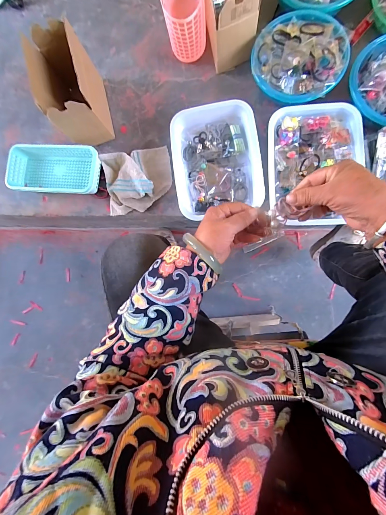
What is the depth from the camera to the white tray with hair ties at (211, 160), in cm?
63.0
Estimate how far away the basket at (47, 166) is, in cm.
68.5
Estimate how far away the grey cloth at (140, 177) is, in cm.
66.5
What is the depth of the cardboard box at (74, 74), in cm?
61.6
